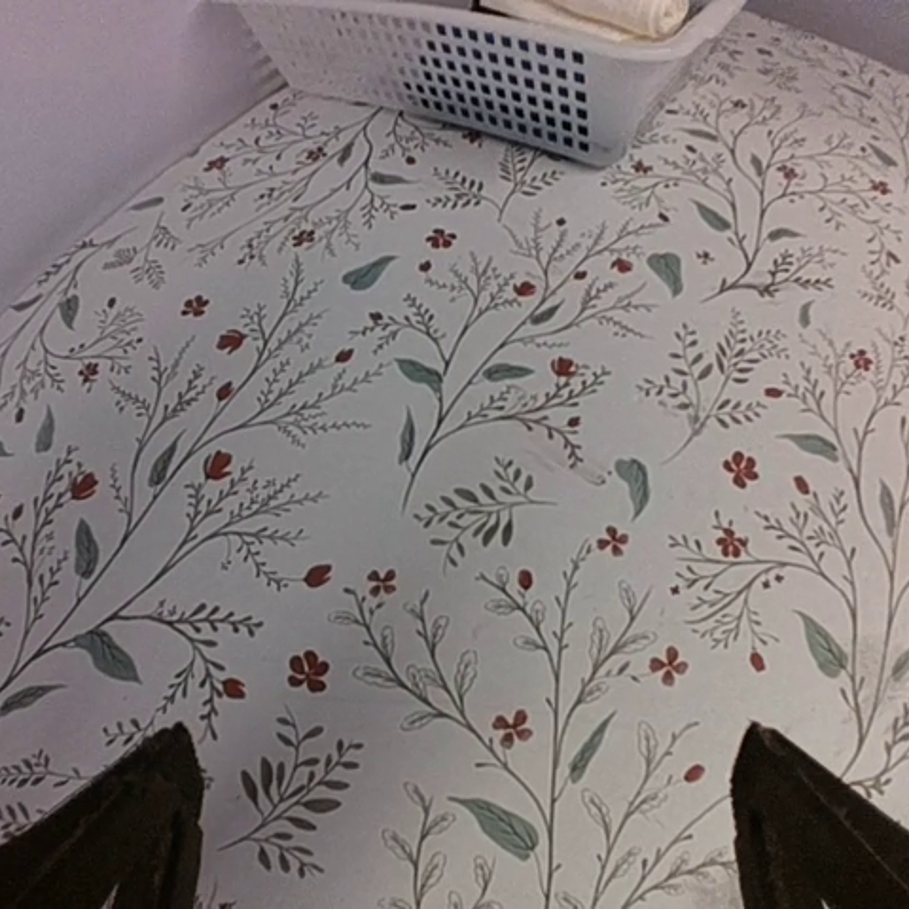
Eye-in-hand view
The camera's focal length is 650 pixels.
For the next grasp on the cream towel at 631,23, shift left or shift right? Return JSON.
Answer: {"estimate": "right"}
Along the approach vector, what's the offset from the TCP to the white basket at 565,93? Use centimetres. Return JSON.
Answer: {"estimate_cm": 31.0}
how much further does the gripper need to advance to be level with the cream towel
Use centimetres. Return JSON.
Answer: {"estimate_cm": 34.9}
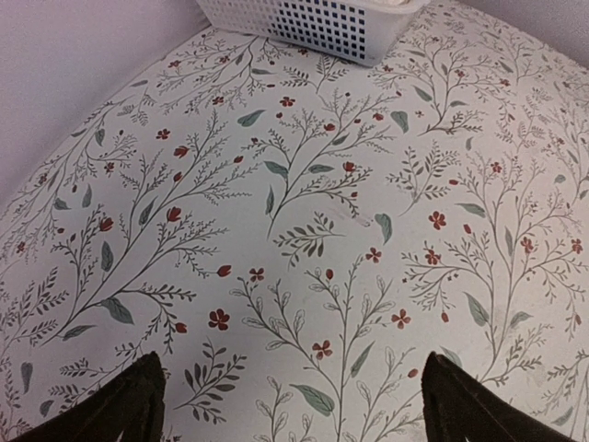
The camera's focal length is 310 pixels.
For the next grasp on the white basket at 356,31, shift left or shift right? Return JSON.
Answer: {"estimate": "right"}
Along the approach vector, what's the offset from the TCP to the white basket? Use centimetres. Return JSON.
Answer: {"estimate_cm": 29.2}
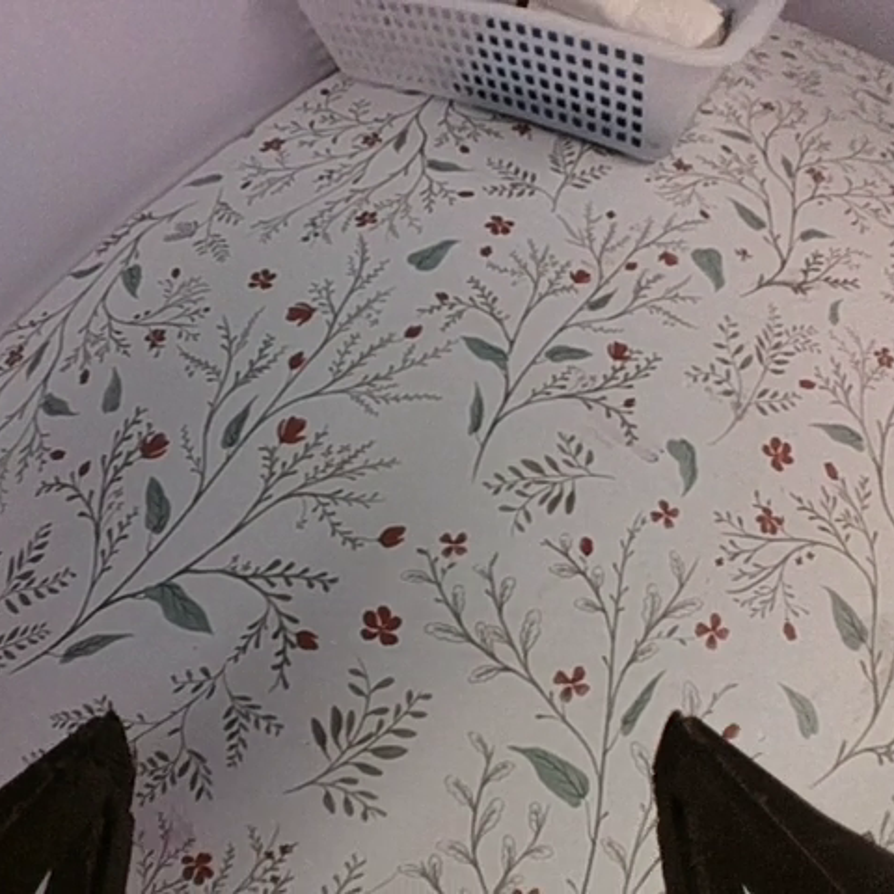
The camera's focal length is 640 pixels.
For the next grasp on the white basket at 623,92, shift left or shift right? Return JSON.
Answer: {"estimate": "right"}
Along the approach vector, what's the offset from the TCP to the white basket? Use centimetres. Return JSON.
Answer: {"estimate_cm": 30.6}
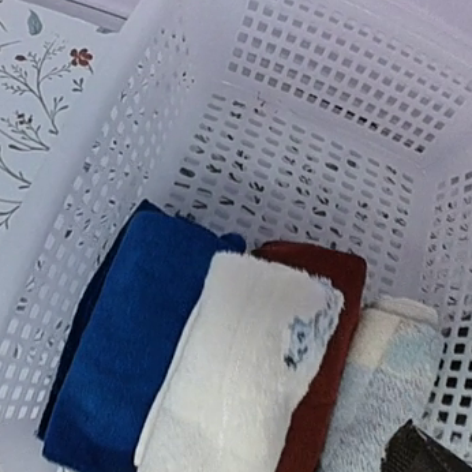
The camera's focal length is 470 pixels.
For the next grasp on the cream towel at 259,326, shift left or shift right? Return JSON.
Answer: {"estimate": "right"}
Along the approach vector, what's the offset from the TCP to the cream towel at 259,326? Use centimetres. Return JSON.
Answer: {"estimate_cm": 9.1}
